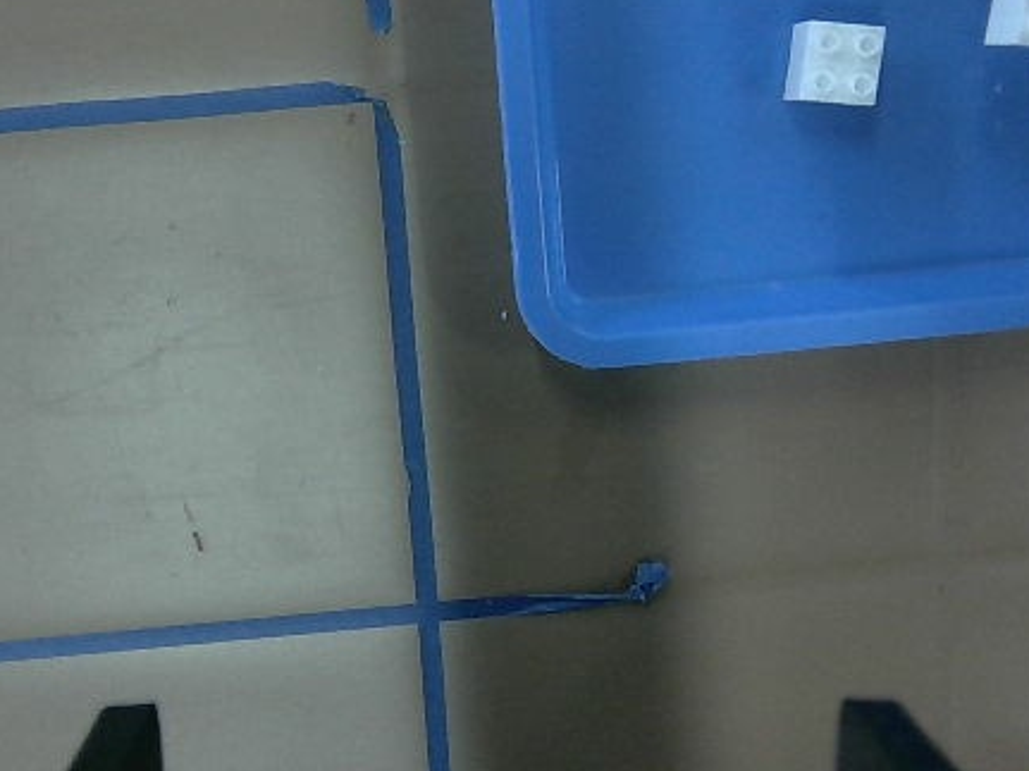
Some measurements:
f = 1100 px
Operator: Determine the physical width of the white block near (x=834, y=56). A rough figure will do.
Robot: 4 cm
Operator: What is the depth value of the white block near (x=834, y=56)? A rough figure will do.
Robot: 46 cm
